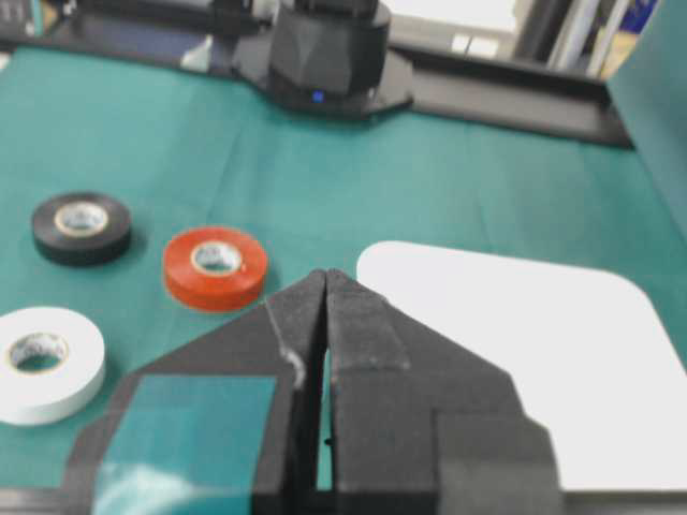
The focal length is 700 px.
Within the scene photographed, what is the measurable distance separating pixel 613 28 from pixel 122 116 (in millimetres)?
2373

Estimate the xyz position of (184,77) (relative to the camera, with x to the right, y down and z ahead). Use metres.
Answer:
(-0.166, -0.204, 0.748)

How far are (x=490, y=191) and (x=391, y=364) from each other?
1.992ft

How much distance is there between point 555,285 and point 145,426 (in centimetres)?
48.6

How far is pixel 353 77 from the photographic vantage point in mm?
740

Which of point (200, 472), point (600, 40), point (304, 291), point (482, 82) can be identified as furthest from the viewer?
point (600, 40)

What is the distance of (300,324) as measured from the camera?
114mm

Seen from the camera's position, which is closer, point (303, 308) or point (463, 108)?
point (303, 308)

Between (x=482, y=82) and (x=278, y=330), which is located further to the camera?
(x=482, y=82)

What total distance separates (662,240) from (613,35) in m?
2.202

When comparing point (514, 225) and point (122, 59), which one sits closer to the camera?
point (514, 225)

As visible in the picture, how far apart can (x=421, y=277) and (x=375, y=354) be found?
424mm

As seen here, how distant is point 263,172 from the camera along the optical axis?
63.3 cm

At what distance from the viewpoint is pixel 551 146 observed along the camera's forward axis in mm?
776

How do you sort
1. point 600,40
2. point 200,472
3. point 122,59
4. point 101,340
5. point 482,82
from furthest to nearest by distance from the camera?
point 600,40, point 482,82, point 122,59, point 101,340, point 200,472

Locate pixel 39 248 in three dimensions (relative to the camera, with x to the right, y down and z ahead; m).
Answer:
(-0.213, -0.014, 0.494)

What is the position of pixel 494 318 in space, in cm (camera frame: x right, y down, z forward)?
(11.8, 3.8, 52.9)

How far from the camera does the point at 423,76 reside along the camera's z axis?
86.0cm

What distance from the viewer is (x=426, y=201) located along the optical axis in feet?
2.117

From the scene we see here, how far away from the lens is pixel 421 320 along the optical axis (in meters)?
0.509

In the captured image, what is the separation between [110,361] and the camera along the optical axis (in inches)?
17.28

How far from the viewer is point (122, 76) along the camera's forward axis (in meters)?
0.726

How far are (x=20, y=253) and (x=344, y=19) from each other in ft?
1.310
